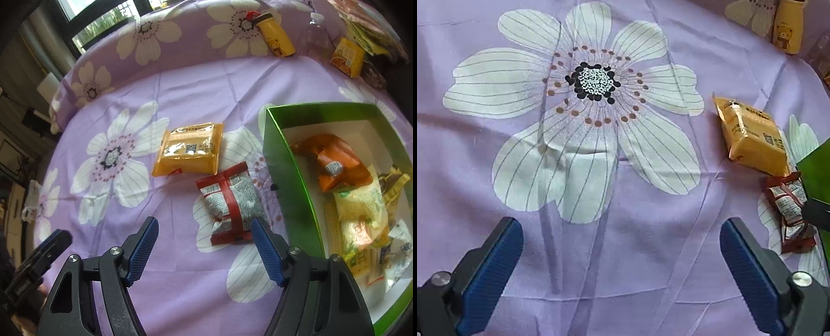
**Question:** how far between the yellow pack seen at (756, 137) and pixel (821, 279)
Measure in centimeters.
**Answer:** 17.2

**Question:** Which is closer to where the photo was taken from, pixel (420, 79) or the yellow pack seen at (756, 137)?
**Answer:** pixel (420, 79)

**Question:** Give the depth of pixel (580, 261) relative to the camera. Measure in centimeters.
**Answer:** 16.2

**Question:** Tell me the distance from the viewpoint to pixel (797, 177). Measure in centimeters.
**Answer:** 26.8

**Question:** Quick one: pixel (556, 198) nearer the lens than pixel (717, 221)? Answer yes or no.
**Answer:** yes

